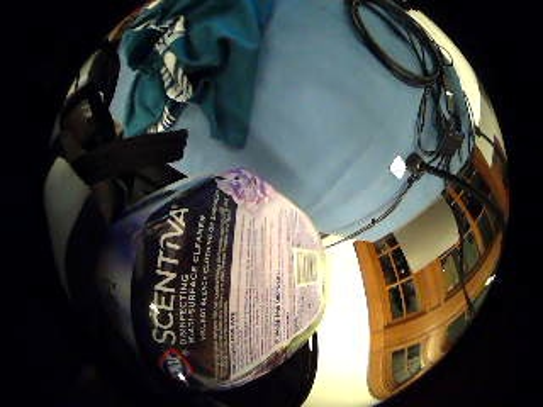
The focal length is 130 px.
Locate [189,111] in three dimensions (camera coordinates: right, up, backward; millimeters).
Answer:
(-124, 122, -138)

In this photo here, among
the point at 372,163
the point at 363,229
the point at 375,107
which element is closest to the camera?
the point at 375,107

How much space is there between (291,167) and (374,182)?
0.146 meters

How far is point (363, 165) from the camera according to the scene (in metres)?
0.167

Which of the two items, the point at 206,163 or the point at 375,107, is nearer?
the point at 375,107

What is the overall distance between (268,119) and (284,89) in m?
0.042

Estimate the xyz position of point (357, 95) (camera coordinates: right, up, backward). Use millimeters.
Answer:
(95, 117, -106)

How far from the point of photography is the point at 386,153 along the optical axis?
146 mm

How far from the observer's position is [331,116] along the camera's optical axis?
0.131m

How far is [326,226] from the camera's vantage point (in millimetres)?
279

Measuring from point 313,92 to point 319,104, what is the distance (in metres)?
0.016

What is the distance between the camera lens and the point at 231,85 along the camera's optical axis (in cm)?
11.5

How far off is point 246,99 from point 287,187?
5.70 inches

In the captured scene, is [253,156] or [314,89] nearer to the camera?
[314,89]

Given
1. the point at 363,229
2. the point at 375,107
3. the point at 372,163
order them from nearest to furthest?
the point at 375,107
the point at 372,163
the point at 363,229

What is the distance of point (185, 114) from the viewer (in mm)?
141

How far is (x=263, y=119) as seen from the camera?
145mm

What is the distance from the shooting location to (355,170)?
0.176 metres

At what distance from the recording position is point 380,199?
206 millimetres

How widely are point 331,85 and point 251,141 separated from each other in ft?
0.404

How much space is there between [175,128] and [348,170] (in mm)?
282

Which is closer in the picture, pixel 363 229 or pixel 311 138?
pixel 311 138

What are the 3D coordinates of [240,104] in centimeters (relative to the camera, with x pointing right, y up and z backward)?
(-4.3, 11.3, -13.2)
